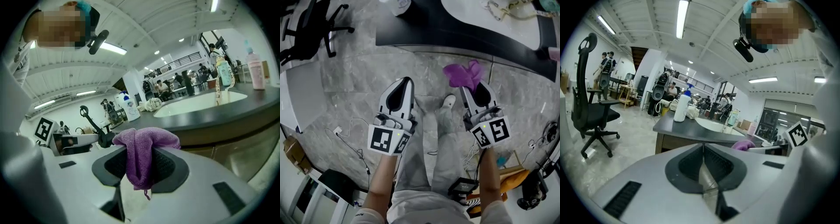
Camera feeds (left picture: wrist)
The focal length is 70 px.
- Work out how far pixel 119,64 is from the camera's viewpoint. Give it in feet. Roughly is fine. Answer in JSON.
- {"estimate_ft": 9}
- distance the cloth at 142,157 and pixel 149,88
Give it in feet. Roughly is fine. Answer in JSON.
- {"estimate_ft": 7}
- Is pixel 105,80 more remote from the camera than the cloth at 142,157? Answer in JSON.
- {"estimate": true}
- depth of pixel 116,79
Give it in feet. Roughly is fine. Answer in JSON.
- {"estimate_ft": 12}
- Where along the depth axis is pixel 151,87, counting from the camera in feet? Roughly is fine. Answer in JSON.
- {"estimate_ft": 7}
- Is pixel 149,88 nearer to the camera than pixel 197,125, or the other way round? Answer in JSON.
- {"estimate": "pixel 197,125"}
